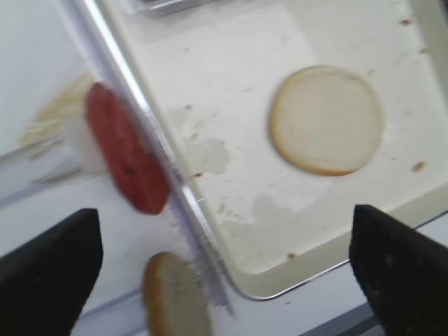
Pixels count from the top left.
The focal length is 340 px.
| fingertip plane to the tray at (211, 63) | 172 millimeters |
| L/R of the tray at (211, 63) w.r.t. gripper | Left |
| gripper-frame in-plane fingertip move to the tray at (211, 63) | 10 millimeters left, 37 millimeters up |
